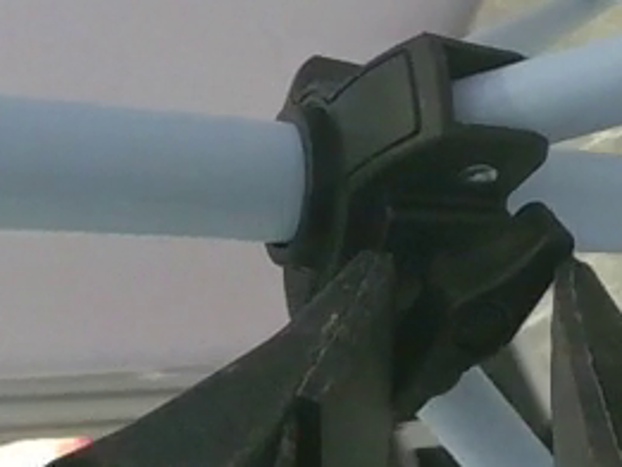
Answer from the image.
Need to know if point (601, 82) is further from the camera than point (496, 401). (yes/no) no
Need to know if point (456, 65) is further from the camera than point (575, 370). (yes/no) yes
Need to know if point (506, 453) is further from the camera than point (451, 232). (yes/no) yes
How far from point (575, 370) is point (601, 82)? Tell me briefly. In the real scene, point (601, 82) and point (575, 370) are separated by 60 mm, point to point.
